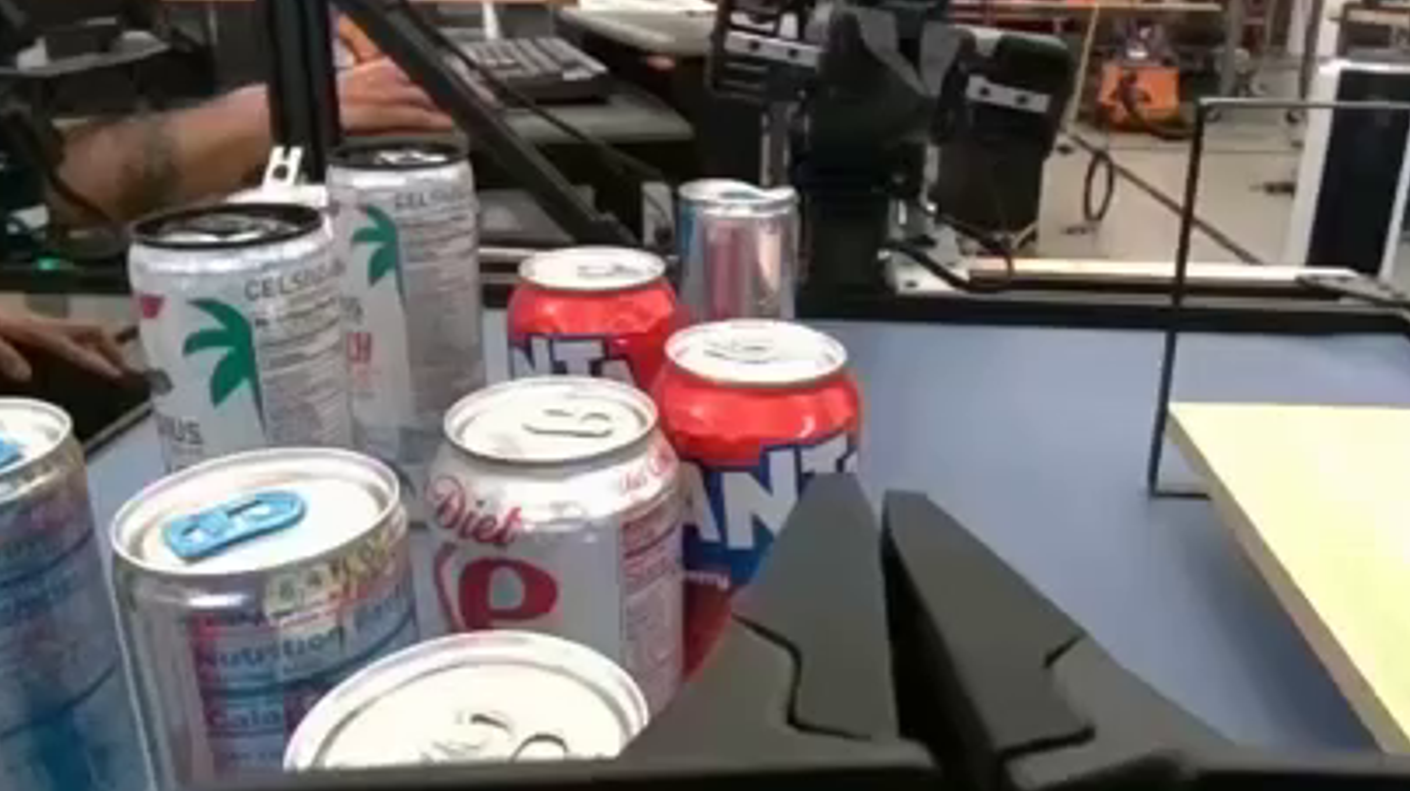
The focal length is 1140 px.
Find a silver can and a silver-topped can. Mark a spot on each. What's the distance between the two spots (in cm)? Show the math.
Silver can: pixel (236, 264), depth ≈ 32.5 cm
Silver-topped can: pixel (491, 694), depth ≈ 18.9 cm
Offset across the image ≈ 13.5 cm
Depth offset = 32.5 − 18.9 = 13.6 cm
Total distance = √(offset across the image² + depth offset²) = √(13.5² + 13.6²) = 19.2 cm
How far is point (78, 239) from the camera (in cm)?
85.1
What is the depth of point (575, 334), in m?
0.41
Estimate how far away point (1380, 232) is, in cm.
153.5
